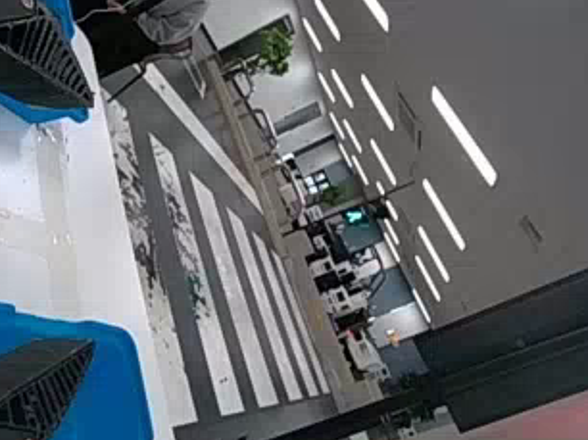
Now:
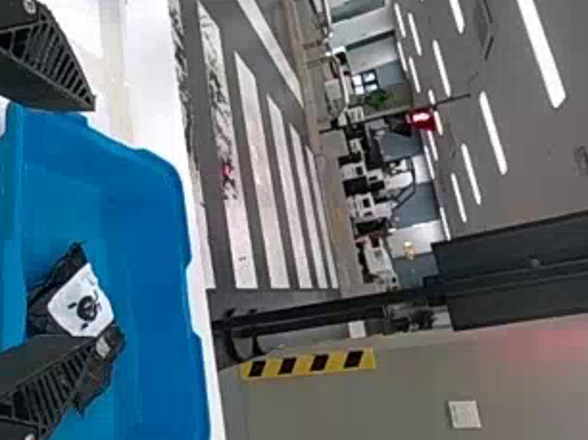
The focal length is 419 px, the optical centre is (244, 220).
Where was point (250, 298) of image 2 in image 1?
[238, 423]
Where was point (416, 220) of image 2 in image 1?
[392, 305]
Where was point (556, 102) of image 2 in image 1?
[490, 181]
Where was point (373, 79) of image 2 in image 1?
[324, 178]
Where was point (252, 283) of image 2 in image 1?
[238, 406]
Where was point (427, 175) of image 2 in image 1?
[393, 260]
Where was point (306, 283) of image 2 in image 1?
[295, 394]
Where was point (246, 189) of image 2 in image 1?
[218, 304]
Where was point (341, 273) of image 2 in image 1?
[329, 376]
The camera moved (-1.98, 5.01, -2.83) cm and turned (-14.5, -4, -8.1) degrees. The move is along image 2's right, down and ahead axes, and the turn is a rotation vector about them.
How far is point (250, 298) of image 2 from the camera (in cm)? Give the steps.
Match in image 1: (238, 423)
Lens distortion: small
With the camera's turn undone = (238, 423) rotated by (14.5, 4, 8.1) degrees = (248, 304)
Disparity in y = 304 − 298 = 6 px, too small to triangulate
Estimated depth ≈ 296.8 cm
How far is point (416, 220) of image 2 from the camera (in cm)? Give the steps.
Match in image 1: (392, 305)
Lens distortion: small
With the camera's turn undone = (392, 305) rotated by (14.5, 4, 8.1) degrees = (415, 221)
Disparity in x = 415 − 416 = -1 px, too small to triangulate
Estimated depth ≈ 763.5 cm
